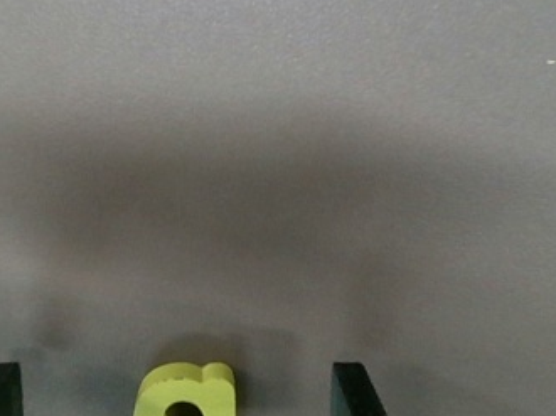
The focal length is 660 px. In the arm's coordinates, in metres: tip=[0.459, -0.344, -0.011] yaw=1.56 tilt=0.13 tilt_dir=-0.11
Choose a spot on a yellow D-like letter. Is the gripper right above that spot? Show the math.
Yellow D-like letter: at (184, 410)
Where the gripper would land: (176, 387)
Error right in the picture ≈ 0.002 m
Error up in the picture ≈ -0.005 m
Picture right, in the arm's axes = (cos(yaw), sin(yaw)) = (cos(1.56), sin(1.56)) = (0.011, 1.000)
Picture up, in the arm's axes = (-sin(yaw), cos(yaw)) = (-1.000, 0.011)
Move = error right × picture right + error up × picture up = 0.002 × (0.011, 1.000) + (-0.005) × (-1.000, 0.011) = (0.005, 0.002) m
Goal = tip + move = (0.459, -0.344) + (0.005, 0.002) = (0.464, -0.342) m
Length of the move = √(0.005² + 0.002²) = 0.005 m
Lined up (within 0.02 m)? 0.005 < 0.02, so yes
